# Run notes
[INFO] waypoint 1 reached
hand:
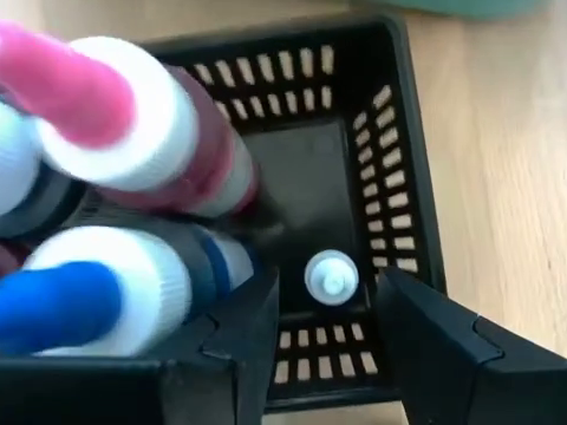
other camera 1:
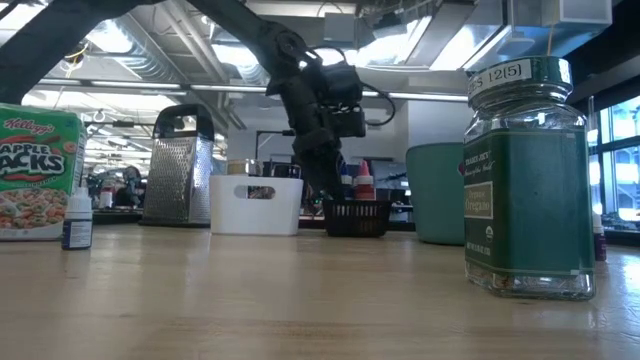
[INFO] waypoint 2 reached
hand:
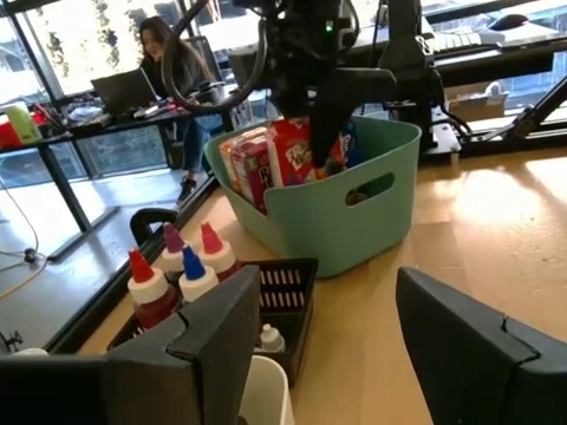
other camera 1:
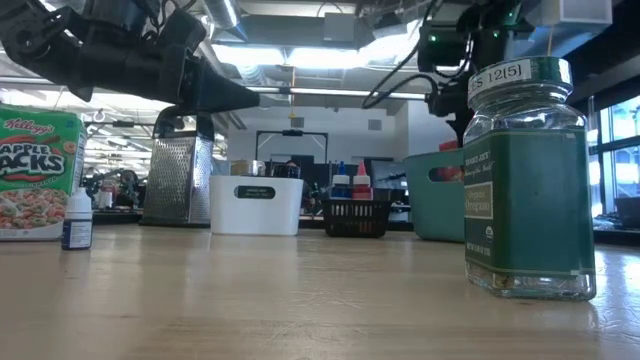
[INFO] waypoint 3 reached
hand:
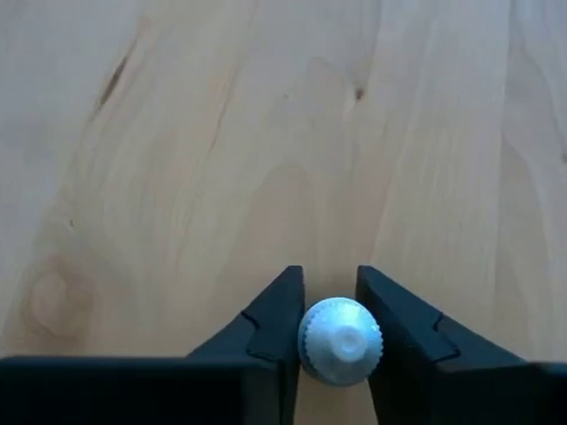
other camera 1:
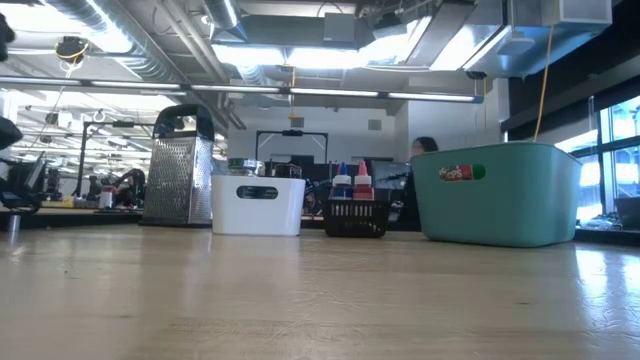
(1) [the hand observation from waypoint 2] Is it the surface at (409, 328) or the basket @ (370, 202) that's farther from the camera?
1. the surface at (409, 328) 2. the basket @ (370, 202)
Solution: 2
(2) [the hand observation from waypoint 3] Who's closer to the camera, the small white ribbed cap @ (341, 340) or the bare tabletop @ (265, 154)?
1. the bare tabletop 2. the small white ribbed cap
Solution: 2
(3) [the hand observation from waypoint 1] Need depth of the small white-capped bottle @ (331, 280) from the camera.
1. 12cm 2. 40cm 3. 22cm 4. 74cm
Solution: 1
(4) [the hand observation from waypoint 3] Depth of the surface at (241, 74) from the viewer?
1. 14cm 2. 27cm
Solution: 1
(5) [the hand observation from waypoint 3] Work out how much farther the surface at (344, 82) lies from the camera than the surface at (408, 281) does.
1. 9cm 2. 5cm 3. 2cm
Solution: 3
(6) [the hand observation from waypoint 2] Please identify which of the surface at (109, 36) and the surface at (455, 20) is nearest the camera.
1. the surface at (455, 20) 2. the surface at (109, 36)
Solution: 1
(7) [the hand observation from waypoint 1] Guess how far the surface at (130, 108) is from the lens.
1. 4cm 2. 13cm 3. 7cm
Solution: 3
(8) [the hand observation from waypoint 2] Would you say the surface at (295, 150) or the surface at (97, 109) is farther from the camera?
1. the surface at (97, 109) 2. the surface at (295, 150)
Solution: 1
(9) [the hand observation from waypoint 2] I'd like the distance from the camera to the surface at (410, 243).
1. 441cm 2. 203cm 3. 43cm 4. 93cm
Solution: 3
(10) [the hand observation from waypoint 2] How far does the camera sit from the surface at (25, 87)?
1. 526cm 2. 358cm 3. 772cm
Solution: 2
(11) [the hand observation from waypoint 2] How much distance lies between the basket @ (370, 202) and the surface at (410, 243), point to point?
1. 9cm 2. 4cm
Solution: 1
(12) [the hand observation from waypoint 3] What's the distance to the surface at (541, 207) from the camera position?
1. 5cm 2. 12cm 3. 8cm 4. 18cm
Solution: 2
